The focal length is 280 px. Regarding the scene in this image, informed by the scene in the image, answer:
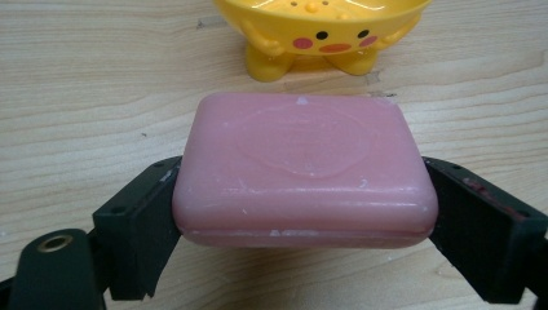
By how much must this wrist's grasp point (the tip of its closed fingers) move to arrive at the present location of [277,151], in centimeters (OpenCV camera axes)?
(-0.9, -0.8, -3.2)

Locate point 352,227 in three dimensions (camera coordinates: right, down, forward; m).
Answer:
(0.020, 0.019, 0.073)

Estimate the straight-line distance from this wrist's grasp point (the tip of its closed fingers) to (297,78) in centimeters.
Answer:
9.0

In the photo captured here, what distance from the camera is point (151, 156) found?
0.154m

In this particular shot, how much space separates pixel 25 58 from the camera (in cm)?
16.9

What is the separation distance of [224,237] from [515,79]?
23.7 cm

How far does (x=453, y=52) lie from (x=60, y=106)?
263 millimetres

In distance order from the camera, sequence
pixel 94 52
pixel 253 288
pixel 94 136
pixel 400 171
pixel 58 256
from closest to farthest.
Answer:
pixel 58 256
pixel 400 171
pixel 253 288
pixel 94 136
pixel 94 52

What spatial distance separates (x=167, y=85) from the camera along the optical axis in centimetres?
17.1

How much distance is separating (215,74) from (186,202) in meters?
0.123

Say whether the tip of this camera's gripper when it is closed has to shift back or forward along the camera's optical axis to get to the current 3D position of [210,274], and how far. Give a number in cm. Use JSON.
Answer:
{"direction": "forward", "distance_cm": 2.1}

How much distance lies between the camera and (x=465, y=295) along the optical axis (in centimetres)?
14.2

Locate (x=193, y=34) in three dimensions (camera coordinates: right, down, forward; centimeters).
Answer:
(-5.5, -8.2, 18.8)

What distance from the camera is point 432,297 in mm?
140

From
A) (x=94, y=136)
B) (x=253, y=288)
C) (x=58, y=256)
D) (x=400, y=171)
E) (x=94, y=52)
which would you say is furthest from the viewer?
(x=94, y=52)

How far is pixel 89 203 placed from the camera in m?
0.141

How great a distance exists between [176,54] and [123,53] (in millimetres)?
33

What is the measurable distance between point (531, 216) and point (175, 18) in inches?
8.28

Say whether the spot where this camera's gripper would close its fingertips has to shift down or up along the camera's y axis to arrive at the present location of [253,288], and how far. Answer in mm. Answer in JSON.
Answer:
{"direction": "down", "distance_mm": 56}

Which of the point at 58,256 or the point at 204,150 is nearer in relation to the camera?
the point at 58,256

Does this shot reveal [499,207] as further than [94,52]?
No

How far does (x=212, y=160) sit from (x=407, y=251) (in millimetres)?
121

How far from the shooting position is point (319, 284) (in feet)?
0.450

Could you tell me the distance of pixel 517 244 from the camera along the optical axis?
0.061 metres

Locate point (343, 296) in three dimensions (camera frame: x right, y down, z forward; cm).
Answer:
(3.4, 6.9, 13.6)

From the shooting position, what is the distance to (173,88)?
17.1cm
